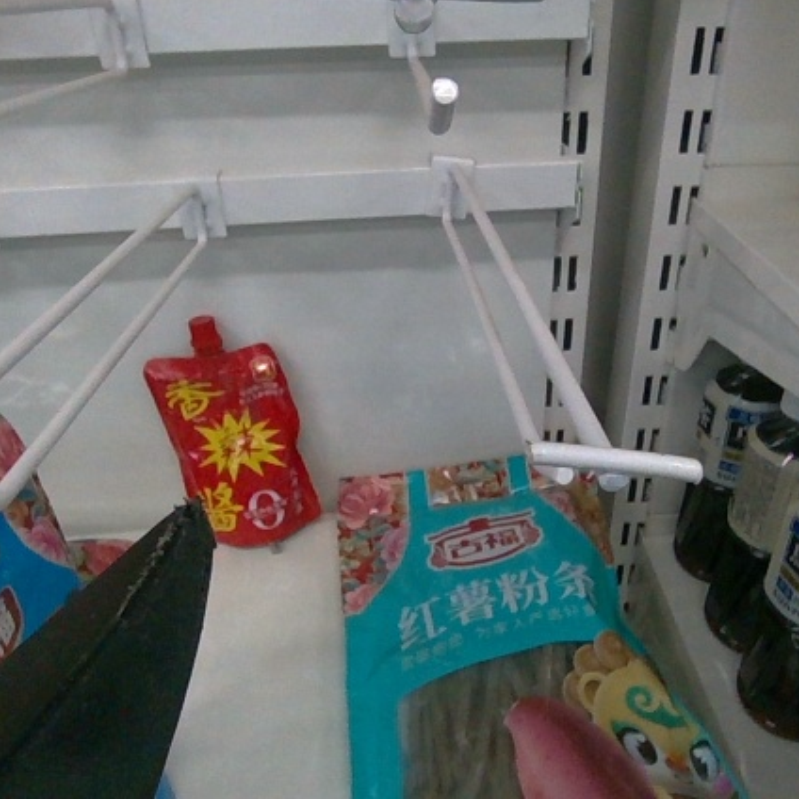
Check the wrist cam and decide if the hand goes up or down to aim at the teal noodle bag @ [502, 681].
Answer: down
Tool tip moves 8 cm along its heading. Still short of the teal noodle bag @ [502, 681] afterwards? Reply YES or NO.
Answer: YES
